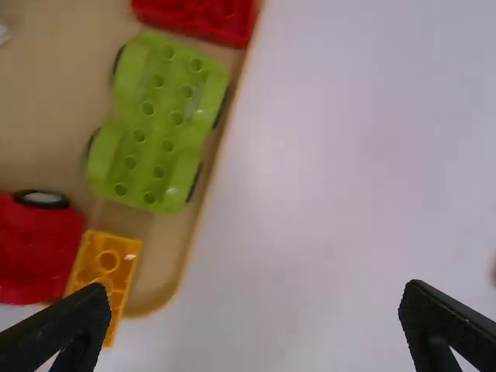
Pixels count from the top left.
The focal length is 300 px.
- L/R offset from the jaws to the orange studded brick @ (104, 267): left 8.8cm
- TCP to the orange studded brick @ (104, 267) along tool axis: 6.7cm
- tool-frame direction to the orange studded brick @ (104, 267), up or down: down
